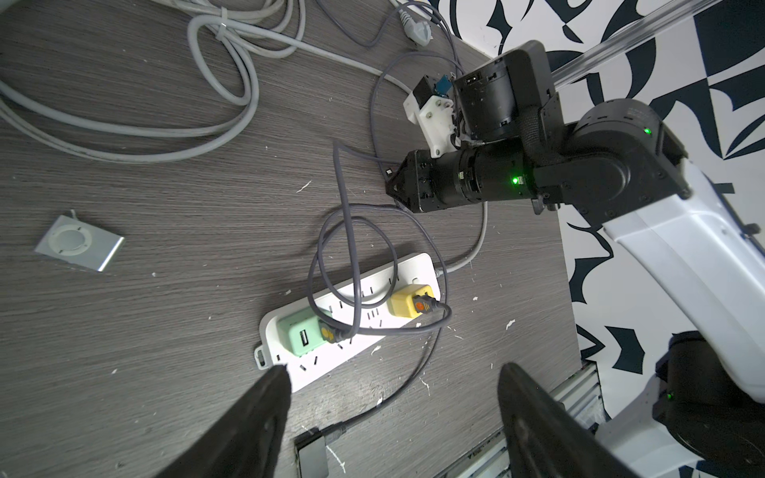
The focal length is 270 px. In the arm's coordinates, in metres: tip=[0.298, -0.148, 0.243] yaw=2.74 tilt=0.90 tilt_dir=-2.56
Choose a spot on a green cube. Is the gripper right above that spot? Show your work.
Green cube: pixel (300, 337)
Where the gripper would land: (269, 331)
Gap right in the image ≈ 0.016 m
Gap up in the image ≈ -0.002 m
Image right, in the arm's axes = (cos(yaw), sin(yaw)) = (cos(2.74), sin(2.74)) = (-0.920, 0.391)
Image up, in the arm's axes = (-sin(yaw), cos(yaw)) = (-0.391, -0.920)
Move = gap right × image right + gap up × image up = 0.016 × (-0.920, 0.391) + (-0.002) × (-0.391, -0.920) = (-0.014, 0.008) m
Goal = tip + move = (0.298, -0.148) + (-0.014, 0.008) = (0.284, -0.140) m
Length of the move = √((-0.014)² + 0.008²) = 0.016 m
Lined up (within 0.02 m)? 0.016 < 0.02, so yes
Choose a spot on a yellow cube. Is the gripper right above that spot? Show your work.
Yellow cube: pixel (407, 306)
Where the gripper would land: (269, 331)
Gap right in the image ≈ 0.134 m
Gap up in the image ≈ 0.020 m
Image right, in the arm's axes = (cos(yaw), sin(yaw)) = (cos(2.74), sin(2.74)) = (-0.920, 0.391)
Image up, in the arm's axes = (-sin(yaw), cos(yaw)) = (-0.391, -0.920)
Move = gap right × image right + gap up × image up = 0.134 × (-0.920, 0.391) + 0.020 × (-0.391, -0.920) = (-0.131, 0.034) m
Goal = tip + move = (0.298, -0.148) + (-0.131, 0.034) = (0.167, -0.114) m
Length of the move = √((-0.131)² + 0.034²) = 0.135 m
Lined up (within 0.02 m)? 0.135 ≥ 0.02, so no
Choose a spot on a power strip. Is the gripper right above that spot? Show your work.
Power strip: pixel (414, 265)
Where the gripper would land: (269, 331)
Gap right in the image ≈ 0.177 m
Gap up in the image ≈ 0.071 m
Image right, in the arm's axes = (cos(yaw), sin(yaw)) = (cos(2.74), sin(2.74)) = (-0.920, 0.391)
Image up, in the arm's axes = (-sin(yaw), cos(yaw)) = (-0.391, -0.920)
Move = gap right × image right + gap up × image up = 0.177 × (-0.920, 0.391) + 0.071 × (-0.391, -0.920) = (-0.191, 0.004) m
Goal = tip + move = (0.298, -0.148) + (-0.191, 0.004) = (0.107, -0.144) m
Length of the move = √((-0.191)² + 0.004²) = 0.191 m
Lined up (within 0.02 m)? 0.191 ≥ 0.02, so no
